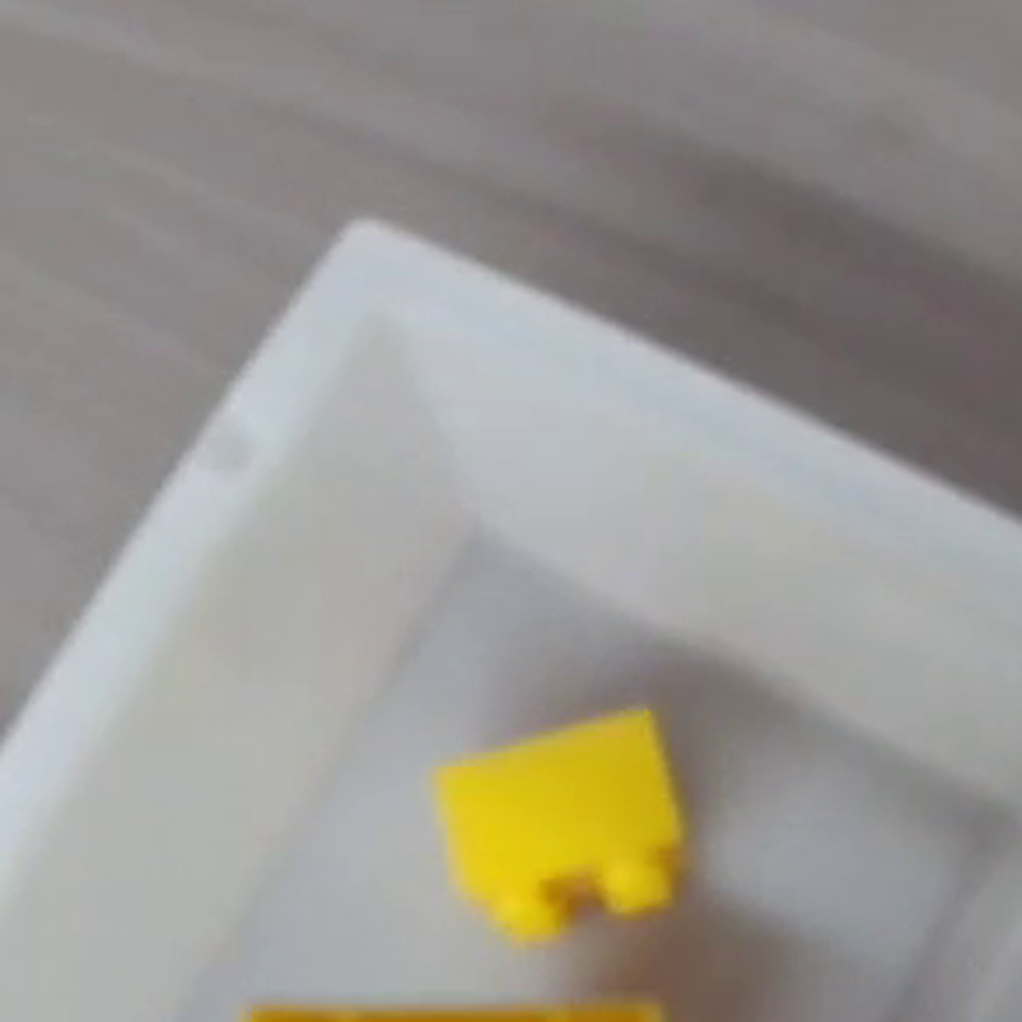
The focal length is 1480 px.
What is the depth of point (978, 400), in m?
0.245
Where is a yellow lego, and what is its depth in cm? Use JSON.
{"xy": [558, 824], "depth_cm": 20.0}
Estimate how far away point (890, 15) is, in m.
0.275
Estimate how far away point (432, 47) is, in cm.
29.0
